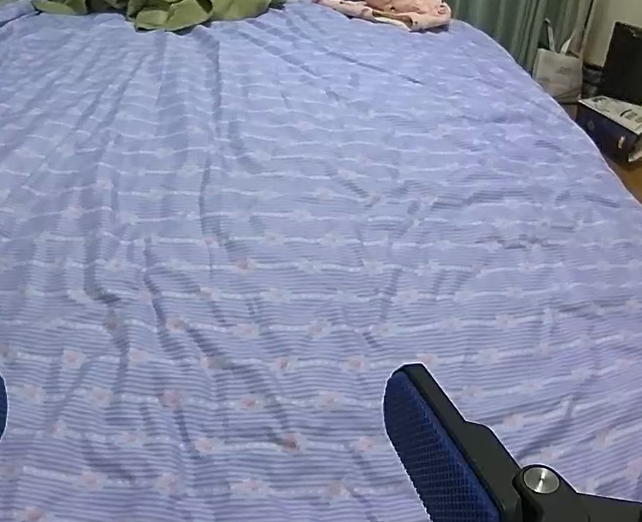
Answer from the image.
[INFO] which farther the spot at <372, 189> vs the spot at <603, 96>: The spot at <603, 96>.
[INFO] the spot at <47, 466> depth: 45.1 centimeters.
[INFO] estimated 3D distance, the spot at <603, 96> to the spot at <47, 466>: 279.7 centimeters.
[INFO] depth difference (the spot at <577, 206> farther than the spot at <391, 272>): 20.4 centimeters.
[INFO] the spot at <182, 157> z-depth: 83.6 centimeters.
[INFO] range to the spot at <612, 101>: 231.2 centimeters.
